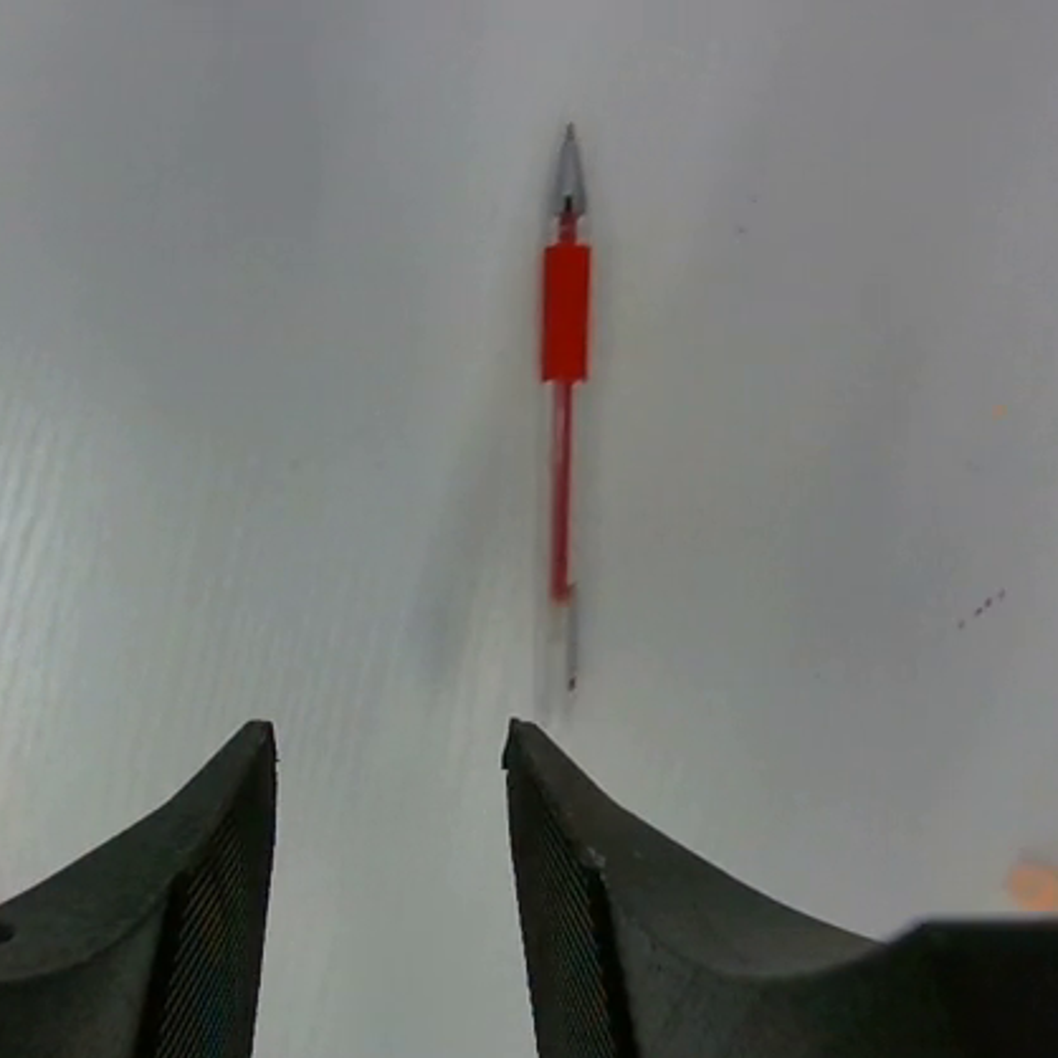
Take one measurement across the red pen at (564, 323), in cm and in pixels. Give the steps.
Real size ≈ 12.7 cm
Edge pixels: (556, 679), (569, 125)
Size in the image = √((569 − 556)² + (679 − 125)²) = 554 px
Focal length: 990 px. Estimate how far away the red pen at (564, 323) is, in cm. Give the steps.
Depth = focal length × real size / size in the image = 990 × 12.7 / 554 = 22.7 cm
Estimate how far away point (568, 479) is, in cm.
23.3
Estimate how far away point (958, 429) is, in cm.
24.0
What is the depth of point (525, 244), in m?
0.223
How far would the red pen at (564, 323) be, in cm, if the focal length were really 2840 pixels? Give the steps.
Depth = focal length × real size / size in the image = 2840 × 12.7 / 554 = 65.1 cm
